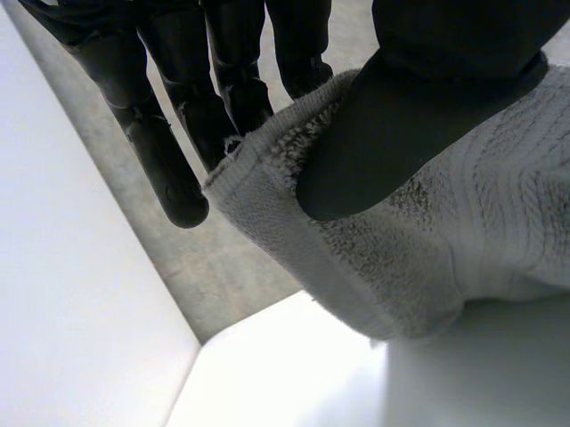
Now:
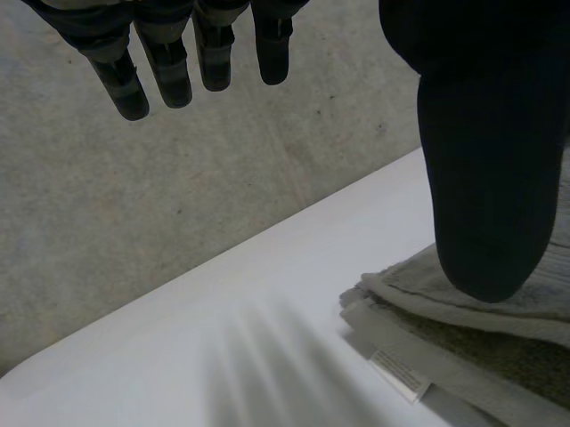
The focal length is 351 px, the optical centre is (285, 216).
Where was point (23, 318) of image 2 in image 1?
[217, 297]
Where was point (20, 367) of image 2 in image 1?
[217, 338]
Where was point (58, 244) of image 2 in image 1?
[244, 235]
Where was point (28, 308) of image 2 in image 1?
[221, 289]
